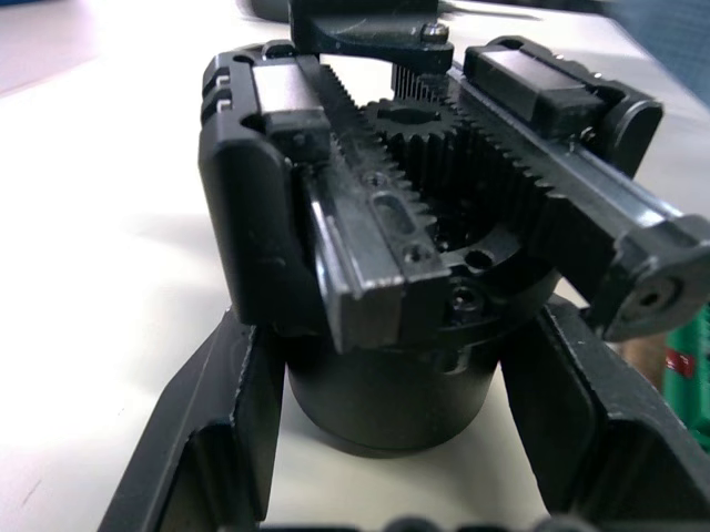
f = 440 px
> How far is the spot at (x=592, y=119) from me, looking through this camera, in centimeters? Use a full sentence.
From the lens, the spot at (x=592, y=119) is about 6.2 centimeters away.
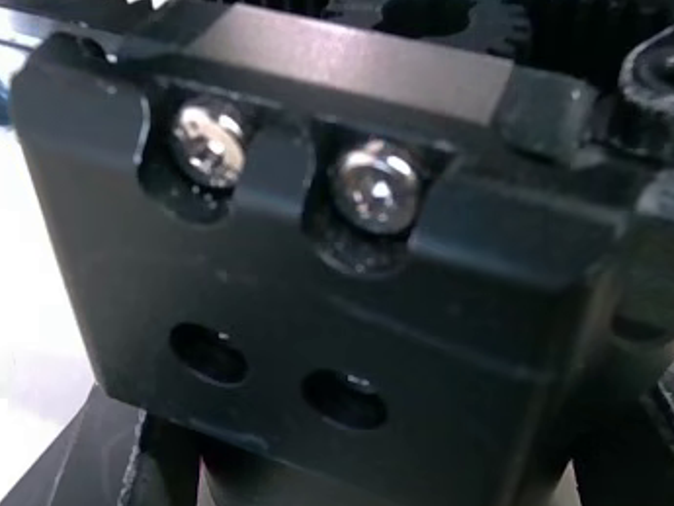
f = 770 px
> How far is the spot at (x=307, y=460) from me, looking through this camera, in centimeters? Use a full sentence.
From the lens, the spot at (x=307, y=460) is about 5.6 centimeters away.
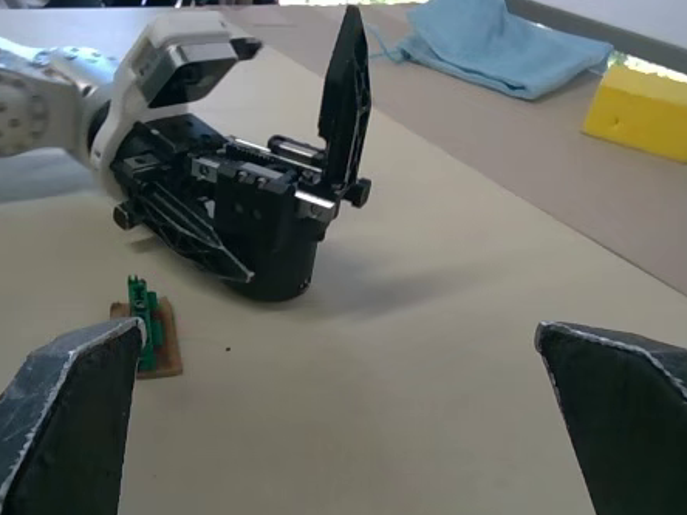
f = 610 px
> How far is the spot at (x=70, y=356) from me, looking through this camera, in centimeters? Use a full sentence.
From the lens, the spot at (x=70, y=356) is about 7.3 centimeters away.
